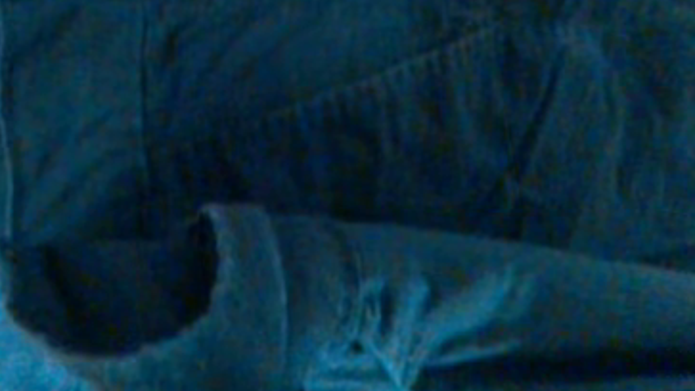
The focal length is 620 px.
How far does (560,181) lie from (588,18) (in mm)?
76

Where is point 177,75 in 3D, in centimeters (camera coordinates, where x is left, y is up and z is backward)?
(5.4, 3.8, -19.0)

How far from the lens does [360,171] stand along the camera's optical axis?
0.234 meters

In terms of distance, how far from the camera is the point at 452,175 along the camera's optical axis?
26.2 centimetres

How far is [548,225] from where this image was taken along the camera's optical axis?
307 millimetres

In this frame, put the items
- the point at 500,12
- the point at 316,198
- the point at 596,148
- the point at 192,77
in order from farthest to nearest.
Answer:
the point at 596,148 > the point at 500,12 > the point at 316,198 > the point at 192,77

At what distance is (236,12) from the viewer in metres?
0.198

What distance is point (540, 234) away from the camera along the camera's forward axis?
30.4 cm

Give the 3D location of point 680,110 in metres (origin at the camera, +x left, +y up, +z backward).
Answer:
(-0.179, 0.047, -0.364)

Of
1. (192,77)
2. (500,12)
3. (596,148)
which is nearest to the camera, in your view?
(192,77)

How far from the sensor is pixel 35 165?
0.545 feet

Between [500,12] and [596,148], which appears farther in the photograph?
[596,148]

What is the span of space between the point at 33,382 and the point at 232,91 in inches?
4.22

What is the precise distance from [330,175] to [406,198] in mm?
38

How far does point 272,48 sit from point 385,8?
0.161ft

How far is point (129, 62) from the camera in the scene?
0.587 feet

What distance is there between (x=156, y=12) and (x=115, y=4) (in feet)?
0.041

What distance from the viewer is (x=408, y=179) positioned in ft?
0.815

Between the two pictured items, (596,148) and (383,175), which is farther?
(596,148)

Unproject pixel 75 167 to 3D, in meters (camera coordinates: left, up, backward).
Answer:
(0.079, 0.008, -0.172)

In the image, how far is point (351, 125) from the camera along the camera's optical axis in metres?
0.229

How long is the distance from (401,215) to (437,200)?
19 millimetres
